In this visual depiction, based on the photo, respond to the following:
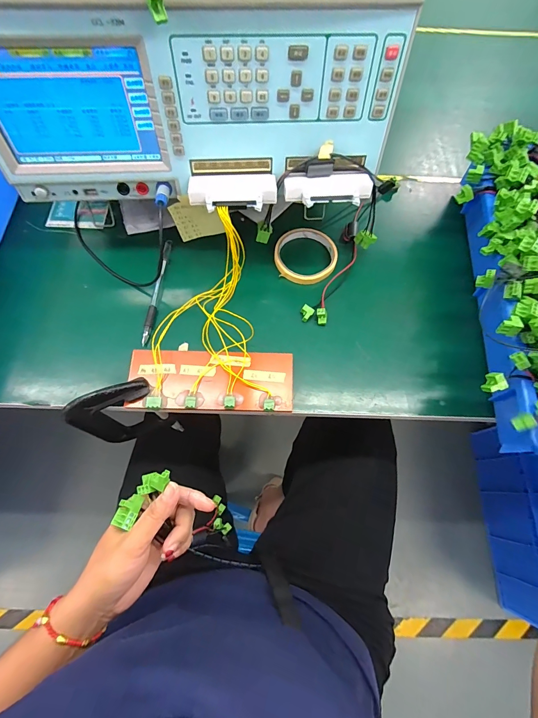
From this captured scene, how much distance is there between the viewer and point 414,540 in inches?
39.30

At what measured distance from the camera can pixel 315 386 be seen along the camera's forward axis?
1.341 feet

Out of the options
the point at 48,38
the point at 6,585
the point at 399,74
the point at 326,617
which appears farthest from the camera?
the point at 6,585

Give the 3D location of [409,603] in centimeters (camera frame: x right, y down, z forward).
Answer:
(40.5, 70.7, 95.2)

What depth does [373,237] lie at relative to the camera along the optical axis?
0.448 metres

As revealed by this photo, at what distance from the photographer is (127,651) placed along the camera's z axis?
0.266m

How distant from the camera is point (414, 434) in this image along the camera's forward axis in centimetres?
101.3

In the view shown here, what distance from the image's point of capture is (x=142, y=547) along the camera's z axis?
0.300m

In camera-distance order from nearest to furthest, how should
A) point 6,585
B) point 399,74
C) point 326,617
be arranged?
point 399,74 → point 326,617 → point 6,585

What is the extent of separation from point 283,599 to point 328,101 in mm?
547

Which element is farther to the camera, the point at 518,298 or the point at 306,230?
the point at 306,230

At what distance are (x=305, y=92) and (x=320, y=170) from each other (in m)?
0.070

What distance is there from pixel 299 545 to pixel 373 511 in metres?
0.129

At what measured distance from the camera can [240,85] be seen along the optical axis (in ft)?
1.014

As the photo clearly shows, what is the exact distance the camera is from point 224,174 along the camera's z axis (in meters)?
0.375

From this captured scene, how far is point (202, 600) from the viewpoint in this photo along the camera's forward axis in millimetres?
365

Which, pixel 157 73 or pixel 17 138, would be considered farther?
pixel 17 138

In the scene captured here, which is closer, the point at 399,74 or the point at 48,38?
the point at 48,38

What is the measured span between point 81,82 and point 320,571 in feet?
2.116

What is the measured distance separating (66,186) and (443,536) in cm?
121.8

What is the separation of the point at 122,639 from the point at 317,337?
360mm

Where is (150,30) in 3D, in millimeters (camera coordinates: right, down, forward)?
(-99, -274, 275)

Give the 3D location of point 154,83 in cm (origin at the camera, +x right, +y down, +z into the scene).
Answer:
(-10.5, -25.3, 30.2)
